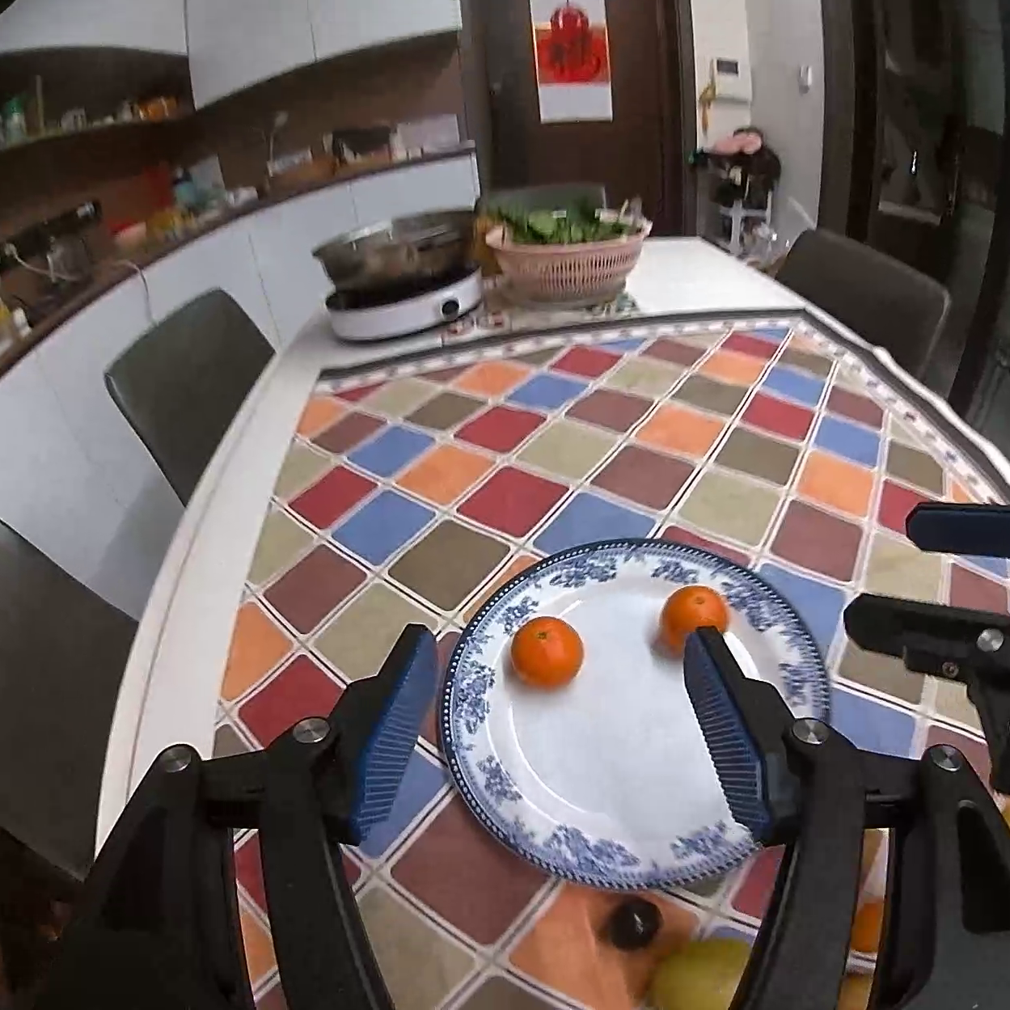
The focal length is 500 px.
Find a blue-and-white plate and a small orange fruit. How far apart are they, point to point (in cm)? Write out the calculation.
Blue-and-white plate: at (595, 778), depth ≈ 22.9 cm
Small orange fruit: at (546, 646), depth ≈ 25.8 cm
Offset in the image plane ≈ 7.0 cm
Depth offset = 25.8 - 22.9 = 2.9 cm
Distance = sqrt(offset in the image plane^2 + depth offset^2) = sqrt(7.0^2 + 2.9^2) = 7.6 cm
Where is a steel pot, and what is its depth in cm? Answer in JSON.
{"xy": [420, 248], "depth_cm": 56.3}
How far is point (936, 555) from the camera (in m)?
0.31
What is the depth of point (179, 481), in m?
0.57
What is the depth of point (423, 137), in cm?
148.9
